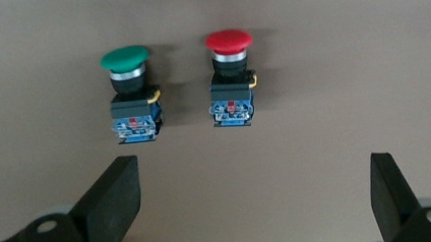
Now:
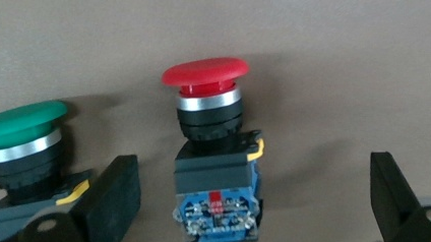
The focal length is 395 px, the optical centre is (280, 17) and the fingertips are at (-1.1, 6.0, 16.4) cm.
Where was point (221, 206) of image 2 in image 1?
[233, 108]
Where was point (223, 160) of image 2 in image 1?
[236, 86]
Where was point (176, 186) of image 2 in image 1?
[211, 97]
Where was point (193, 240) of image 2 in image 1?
[218, 123]
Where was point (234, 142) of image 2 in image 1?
[242, 77]
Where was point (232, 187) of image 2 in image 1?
[240, 100]
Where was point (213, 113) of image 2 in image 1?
[232, 64]
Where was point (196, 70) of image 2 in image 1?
[223, 41]
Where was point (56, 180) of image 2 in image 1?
[144, 89]
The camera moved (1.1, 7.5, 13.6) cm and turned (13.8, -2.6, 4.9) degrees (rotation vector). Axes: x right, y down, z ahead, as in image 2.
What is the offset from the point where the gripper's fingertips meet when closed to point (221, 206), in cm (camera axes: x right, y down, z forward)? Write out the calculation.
In image 1: (233, 108)
Lens distortion: small
With the camera's turn undone = (233, 108) rotated by (-13.8, 2.6, -4.9) degrees = (261, 219)
Parallax in x = 261 − 221 = 40 px
Pixels from centre = 261 − 280 = -19 px
Depth = (focal length × move right − pixels from centre × move ahead) / parallax = (395 × 1.1 − (-19) × 13.6) / 40 = (434.5 − (-258.4)) / 40 = 692.9 / 40 = 17.3 cm
Right of the camera = (x − centre x) × depth / focal length = (221 − 280) × 17.3 / 395 = -2.6 cm
Down from the camera = (y − centre y) × depth / focal length = (206 − 17) × 17.3 / 395 = 8.3 cm
Offset = (right, down, depth) − fingertips = (-2.6, 8.3, 17.3) − (-1.1, 6.0, 16.4) = (-1.5, 2.3, 0.9) cm
Would the fingertips close on that exact spot? no
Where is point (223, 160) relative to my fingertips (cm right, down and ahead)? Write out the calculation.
In image 1: (236, 86)
Lens distortion: small
With the camera's turn undone = (236, 86) rotated by (-13.8, 2.6, -4.9) degrees = (262, 193)
Parallax in x = 262 − 223 = 39 px
Pixels from centre = 262 − 280 = -18 px
Depth = (focal length × move right − pixels from centre × move ahead) / parallax = (395 × 1.1 − (-18) × 13.6) / 39 = (434.5 − (-244.8)) / 39 = 679.3 / 39 = 17.4 cm
Right of the camera = (x − centre x) × depth / focal length = (223 − 280) × 17.4 / 395 = -2.5 cm
Down from the camera = (y − centre y) × depth / focal length = (160 − 17) × 17.4 / 395 = 6.3 cm
Offset = (right, down, depth) − fingertips = (-2.5, 6.3, 17.4) − (-1.1, 6.0, 16.4) = (-1.4, 0.3, 1.0) cm
Would the fingertips close on that exact spot? maybe
